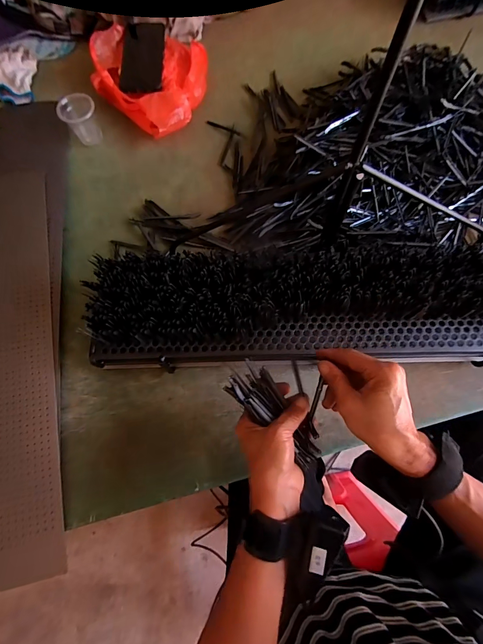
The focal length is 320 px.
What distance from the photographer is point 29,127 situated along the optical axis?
0.619 metres

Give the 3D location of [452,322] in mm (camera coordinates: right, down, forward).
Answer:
(268, 0, 406)

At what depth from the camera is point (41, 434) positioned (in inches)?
16.86

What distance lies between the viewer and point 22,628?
824 millimetres

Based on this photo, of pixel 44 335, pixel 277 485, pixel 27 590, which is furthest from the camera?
pixel 27 590

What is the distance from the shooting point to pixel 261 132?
0.598m

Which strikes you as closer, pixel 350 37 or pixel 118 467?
pixel 118 467

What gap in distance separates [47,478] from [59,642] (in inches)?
30.85

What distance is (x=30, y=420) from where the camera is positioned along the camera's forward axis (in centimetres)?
43.1

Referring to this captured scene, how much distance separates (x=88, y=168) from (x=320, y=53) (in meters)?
0.530

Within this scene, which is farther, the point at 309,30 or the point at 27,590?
the point at 27,590

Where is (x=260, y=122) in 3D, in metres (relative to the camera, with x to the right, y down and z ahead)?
(0.035, -0.377, 0.604)

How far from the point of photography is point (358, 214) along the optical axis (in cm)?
50.7

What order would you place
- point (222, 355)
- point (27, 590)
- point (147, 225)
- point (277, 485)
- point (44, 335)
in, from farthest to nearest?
point (27, 590) > point (147, 225) > point (44, 335) > point (222, 355) > point (277, 485)

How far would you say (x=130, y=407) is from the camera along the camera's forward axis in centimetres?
45.1

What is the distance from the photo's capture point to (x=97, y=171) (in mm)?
582

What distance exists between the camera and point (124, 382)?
0.468 m

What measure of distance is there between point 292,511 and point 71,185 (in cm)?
61.1

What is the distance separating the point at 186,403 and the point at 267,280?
20.9 centimetres

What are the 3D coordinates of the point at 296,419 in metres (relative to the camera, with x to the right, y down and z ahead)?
(0.057, 0.101, 0.331)

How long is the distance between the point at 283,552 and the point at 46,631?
0.974 m

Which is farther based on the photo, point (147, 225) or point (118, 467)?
point (147, 225)

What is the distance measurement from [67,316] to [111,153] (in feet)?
1.065
